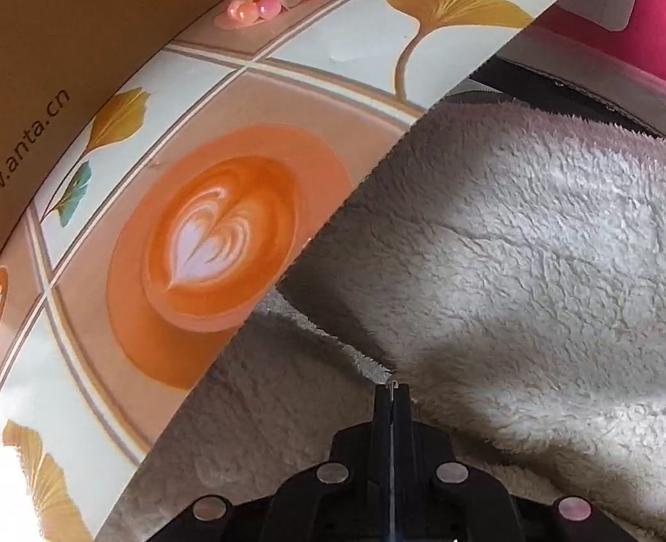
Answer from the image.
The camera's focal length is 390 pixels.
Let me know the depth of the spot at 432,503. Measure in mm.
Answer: around 71 mm
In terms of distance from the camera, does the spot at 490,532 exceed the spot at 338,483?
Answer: nope
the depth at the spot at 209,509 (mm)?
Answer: around 68 mm
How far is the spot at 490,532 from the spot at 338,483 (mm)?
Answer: around 34 mm
